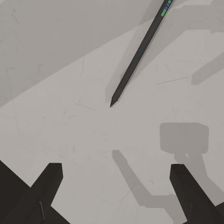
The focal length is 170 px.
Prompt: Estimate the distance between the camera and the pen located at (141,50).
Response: 6.5 inches

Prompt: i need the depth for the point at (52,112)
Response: 7.7 inches

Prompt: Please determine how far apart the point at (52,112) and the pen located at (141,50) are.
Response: 4.7 inches

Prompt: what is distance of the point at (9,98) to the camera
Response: 7.5 inches

